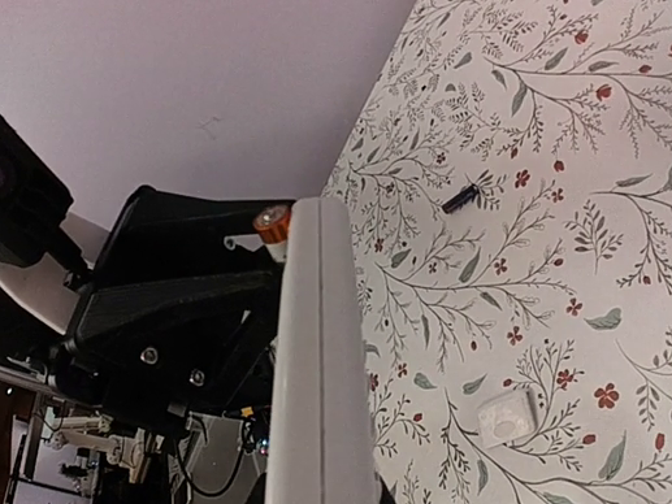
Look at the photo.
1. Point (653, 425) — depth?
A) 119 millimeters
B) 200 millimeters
B) 200 millimeters
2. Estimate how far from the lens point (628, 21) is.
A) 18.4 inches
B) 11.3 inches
B) 11.3 inches
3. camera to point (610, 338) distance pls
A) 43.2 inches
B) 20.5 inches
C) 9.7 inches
C) 9.7 inches
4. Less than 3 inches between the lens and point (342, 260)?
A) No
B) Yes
A) No
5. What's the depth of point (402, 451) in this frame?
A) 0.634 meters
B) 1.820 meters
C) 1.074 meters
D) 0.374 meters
D) 0.374 meters
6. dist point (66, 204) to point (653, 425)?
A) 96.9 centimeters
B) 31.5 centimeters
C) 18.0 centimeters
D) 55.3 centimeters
B) 31.5 centimeters
